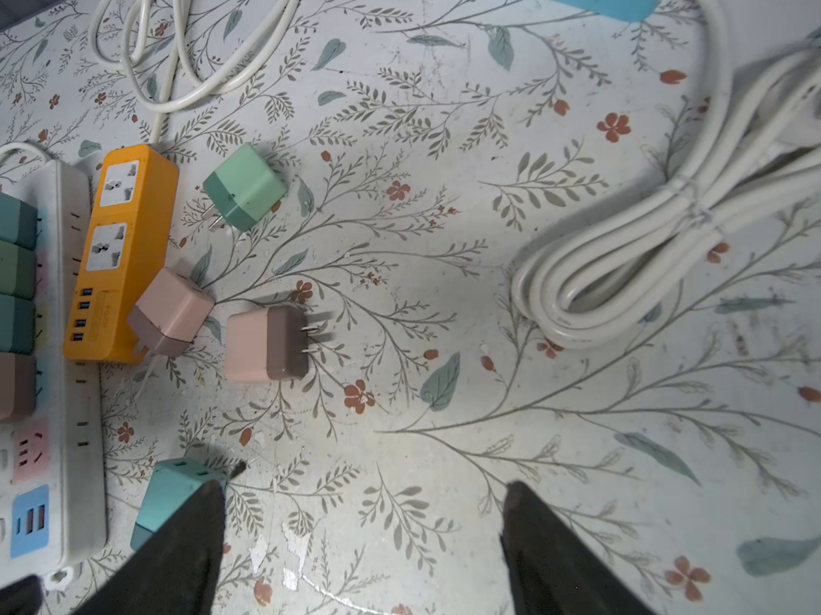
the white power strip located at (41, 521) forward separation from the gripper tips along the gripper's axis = 0.087 meters
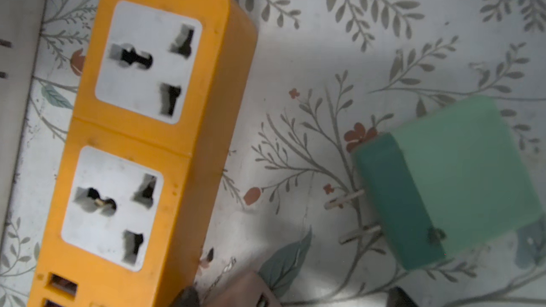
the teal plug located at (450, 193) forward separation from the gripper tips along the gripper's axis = 0.010 meters
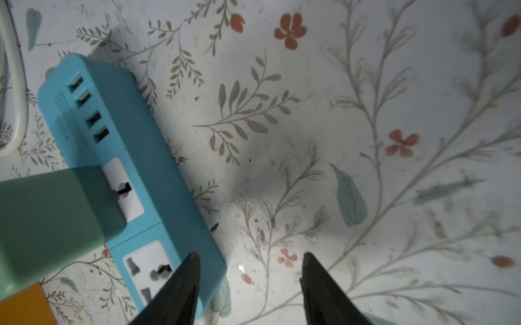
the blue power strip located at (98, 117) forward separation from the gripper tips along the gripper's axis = 0.043 meters
